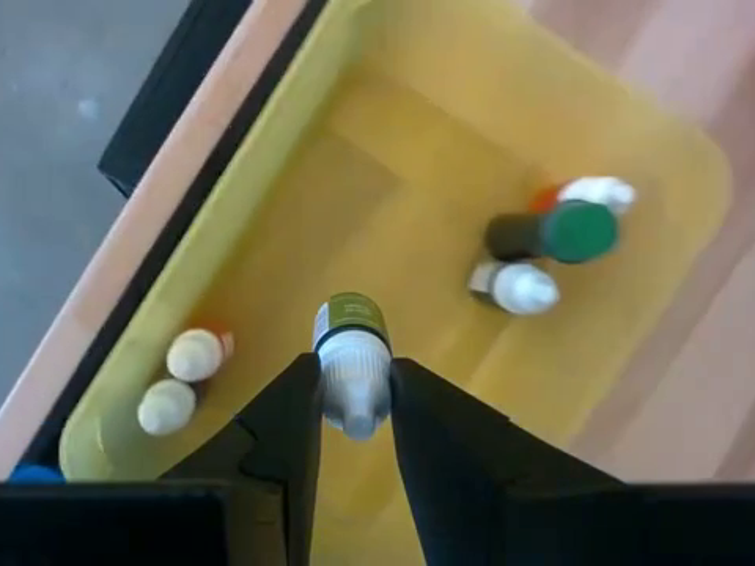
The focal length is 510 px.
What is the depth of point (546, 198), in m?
0.202
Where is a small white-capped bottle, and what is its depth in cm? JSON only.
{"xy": [513, 285], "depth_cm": 17.4}
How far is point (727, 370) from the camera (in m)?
0.214
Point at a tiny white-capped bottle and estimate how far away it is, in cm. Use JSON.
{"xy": [167, 406], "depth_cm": 16.8}
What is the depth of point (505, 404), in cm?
21.5
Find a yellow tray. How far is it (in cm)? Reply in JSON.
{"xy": [439, 110], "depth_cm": 20.7}
